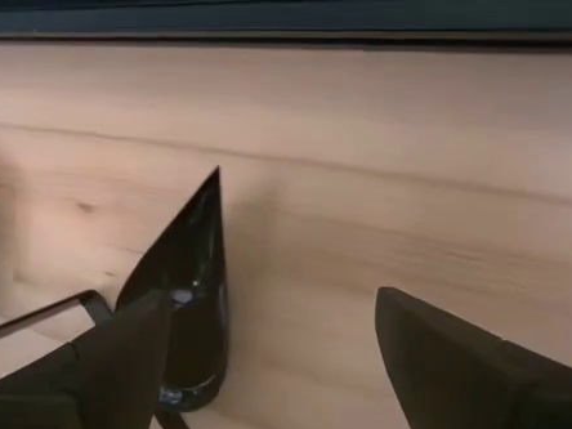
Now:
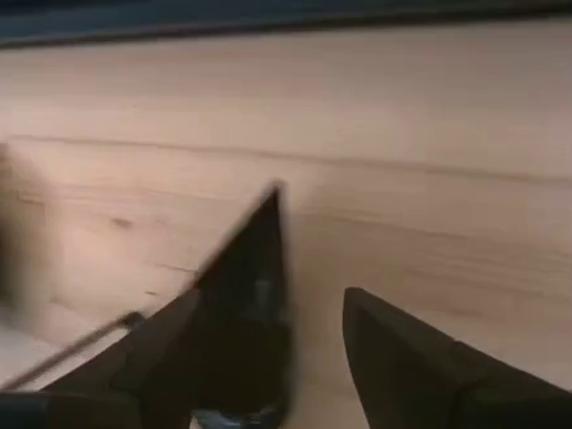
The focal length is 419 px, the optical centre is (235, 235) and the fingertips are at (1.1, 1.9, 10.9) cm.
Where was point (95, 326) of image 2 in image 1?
[51, 302]
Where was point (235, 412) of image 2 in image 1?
[177, 385]
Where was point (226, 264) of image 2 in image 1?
[167, 244]
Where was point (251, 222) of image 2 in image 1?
[189, 204]
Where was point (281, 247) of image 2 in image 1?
[221, 232]
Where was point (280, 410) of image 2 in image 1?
[216, 381]
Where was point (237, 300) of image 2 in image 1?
[180, 274]
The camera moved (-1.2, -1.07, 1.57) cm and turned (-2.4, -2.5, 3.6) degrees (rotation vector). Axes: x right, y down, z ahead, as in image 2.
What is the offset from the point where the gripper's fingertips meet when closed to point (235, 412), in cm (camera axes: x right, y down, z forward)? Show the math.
In image 1: (177, 385)
Lens distortion: small
With the camera's turn undone = (177, 385) rotated by (2.4, 2.5, -3.6) degrees = (205, 368)
Shift in y = 368 - 412 = -44 px
Pixels from centre = 368 - 235 = 133 px
Depth = (focal length * move down - pixels from centre * move ahead) / shift = (419 * (-1.07) - 133 * 1.57) / (-44) = (-448.33 - 208.81) / (-44) = -657.14 / (-44) = 14.9 cm
Right of the camera = (x - centre x) * depth / focal length = (235 - 235) * 14.9 / 419 = 0.0 cm
Down from the camera = (y - centre y) * depth / focal length = (412 - 235) * 14.9 / 419 = 6.3 cm
From the fingertips = (right, down, depth) - fingertips = (0.0, 6.3, 14.9) - (1.1, 1.9, 10.9) = (-1.1, 4.4, 4.0) cm
Between the fingers? no
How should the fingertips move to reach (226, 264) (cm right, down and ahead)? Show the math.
In image 1: (167, 244)
Lens distortion: small
With the camera's turn undone = (167, 244) rotated by (2.4, 2.5, -3.6) degrees = (186, 230)
Shift in x = 186 - 226 = -40 px
Pixels from centre = 186 - 235 = -49 px
Depth = (focal length * move right - pixels from centre * move ahead) / shift = (419 * (-1.2) - (-49) * 1.57) / (-40) = (-502.8 - (-76.93)) / (-40) = -425.87 / (-40) = 10.6 cm
Right of the camera = (x - centre x) * depth / focal length = (226 - 235) * 10.6 / 419 = -0.2 cm
Down from the camera = (y - centre y) * depth / focal length = (264 - 235) * 10.6 / 419 = 0.7 cm
From the fingertips = (right, down, depth) - fingertips = (-0.2, 0.7, 10.6) - (1.1, 1.9, 10.9) = (-1.3, -1.2, -0.3) cm
Between the fingers? maybe
